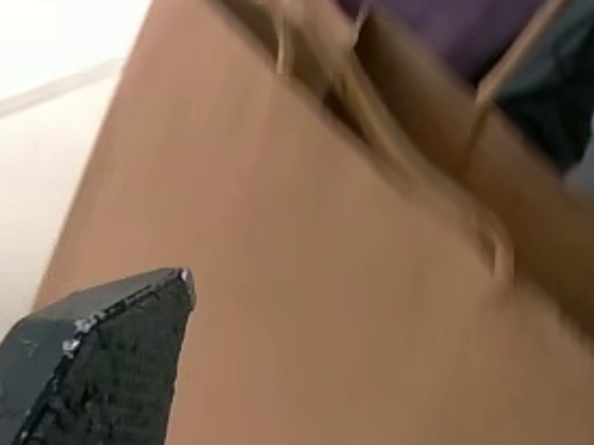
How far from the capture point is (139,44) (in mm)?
260

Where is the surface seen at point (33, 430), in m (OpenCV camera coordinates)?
(-0.020, 0.016, 0.066)

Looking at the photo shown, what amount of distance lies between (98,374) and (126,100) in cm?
19.7

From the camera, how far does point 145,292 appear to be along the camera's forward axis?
0.09 m

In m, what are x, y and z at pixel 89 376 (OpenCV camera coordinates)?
(-0.018, 0.013, 0.075)

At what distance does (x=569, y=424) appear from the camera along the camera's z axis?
0.599ft

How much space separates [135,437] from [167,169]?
6.84 inches

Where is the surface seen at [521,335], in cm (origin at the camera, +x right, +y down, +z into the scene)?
(5.1, 2.6, 18.9)

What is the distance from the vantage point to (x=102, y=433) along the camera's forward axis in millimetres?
77

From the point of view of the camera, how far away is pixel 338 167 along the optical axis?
217 millimetres

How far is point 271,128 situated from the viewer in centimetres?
22.9

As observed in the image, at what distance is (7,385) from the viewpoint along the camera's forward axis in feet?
0.23

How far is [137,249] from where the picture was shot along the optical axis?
0.26 m

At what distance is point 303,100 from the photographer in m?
0.22
